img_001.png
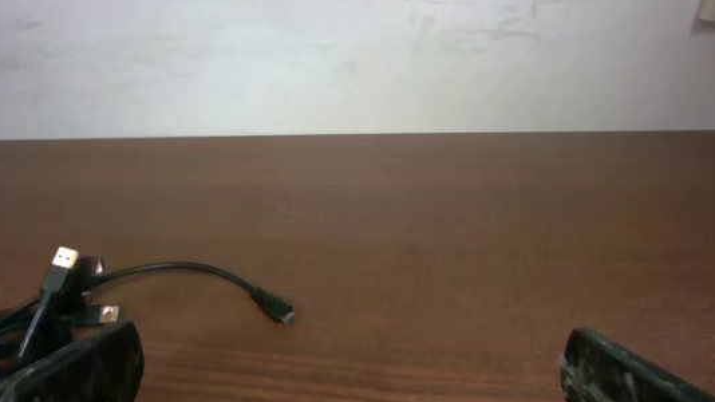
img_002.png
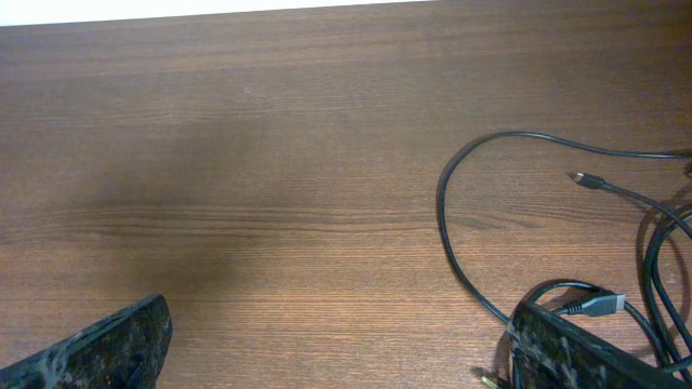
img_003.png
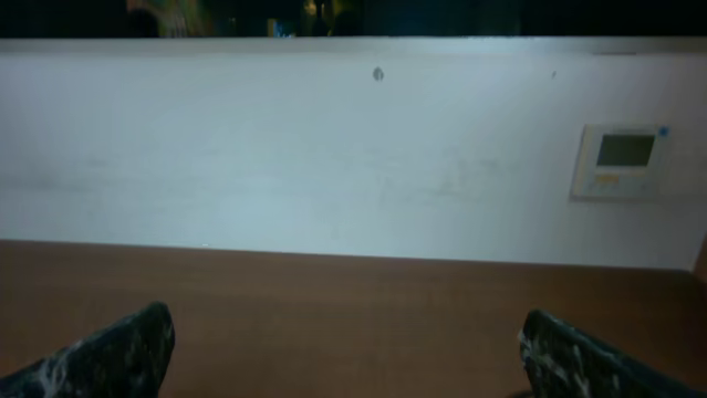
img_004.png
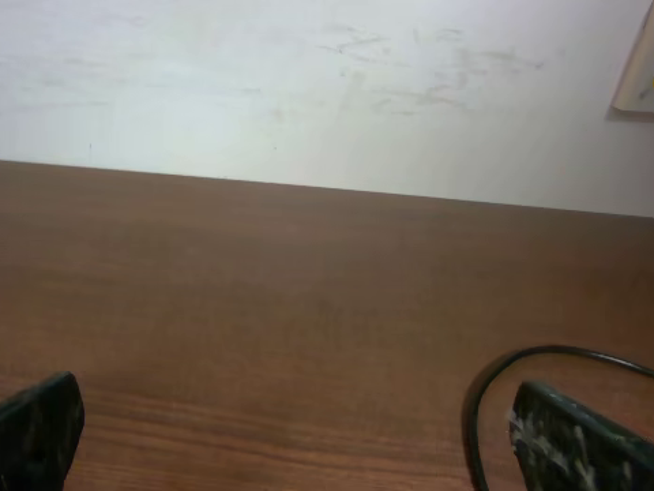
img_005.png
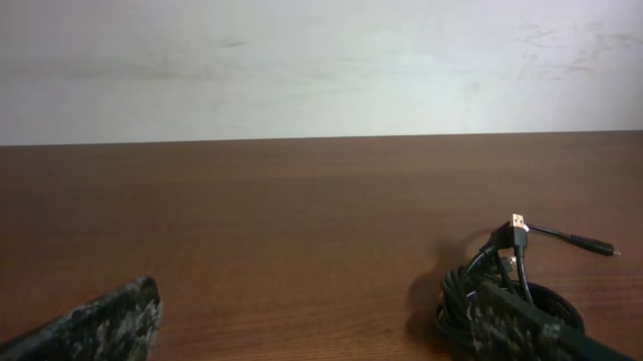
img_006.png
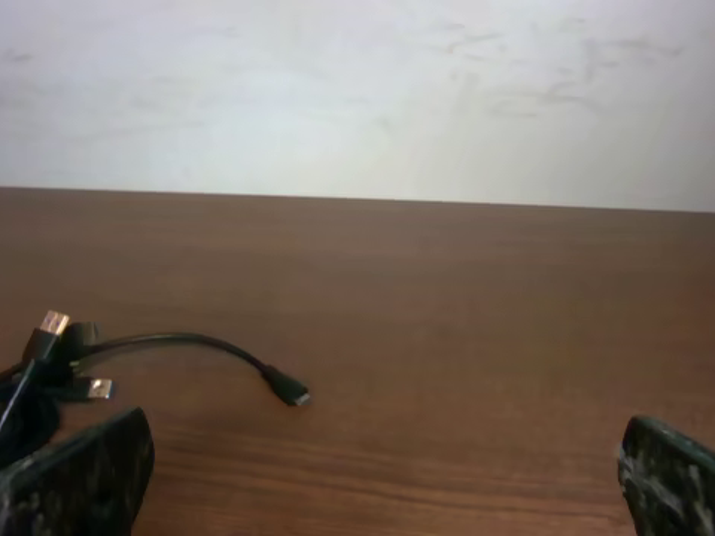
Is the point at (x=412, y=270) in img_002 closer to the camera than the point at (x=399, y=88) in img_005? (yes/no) Yes
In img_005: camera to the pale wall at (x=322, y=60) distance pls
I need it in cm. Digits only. 56.7
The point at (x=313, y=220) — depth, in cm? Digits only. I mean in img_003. 68.4
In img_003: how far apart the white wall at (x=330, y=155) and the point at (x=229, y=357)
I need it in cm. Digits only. 35.7
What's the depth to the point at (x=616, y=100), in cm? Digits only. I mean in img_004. 56.3
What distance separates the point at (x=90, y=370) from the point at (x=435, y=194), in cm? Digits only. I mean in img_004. 48.6
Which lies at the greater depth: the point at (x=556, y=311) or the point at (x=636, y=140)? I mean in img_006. point at (x=636, y=140)
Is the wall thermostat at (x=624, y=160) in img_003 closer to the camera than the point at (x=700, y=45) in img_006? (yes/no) No
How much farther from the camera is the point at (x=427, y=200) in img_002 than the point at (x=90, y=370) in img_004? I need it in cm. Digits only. 7.8
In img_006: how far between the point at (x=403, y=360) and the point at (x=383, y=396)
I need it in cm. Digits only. 4.0
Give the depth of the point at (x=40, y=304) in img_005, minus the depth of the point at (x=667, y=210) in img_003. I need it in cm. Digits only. -34.2
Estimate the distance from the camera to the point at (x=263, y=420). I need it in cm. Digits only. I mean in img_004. 28.9
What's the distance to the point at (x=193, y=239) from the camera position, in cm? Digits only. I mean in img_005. 37.1
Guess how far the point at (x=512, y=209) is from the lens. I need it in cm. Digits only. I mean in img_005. 44.5
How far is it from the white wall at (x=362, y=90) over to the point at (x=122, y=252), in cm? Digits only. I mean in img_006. 32.5
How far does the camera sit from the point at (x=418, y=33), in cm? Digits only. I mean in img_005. 56.7
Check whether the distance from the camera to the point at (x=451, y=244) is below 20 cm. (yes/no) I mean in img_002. No
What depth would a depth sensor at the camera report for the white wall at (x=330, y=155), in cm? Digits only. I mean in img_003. 64.2
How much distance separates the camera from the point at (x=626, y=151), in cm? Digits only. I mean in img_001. 54.2
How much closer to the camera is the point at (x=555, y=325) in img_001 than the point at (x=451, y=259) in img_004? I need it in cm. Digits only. 17.8
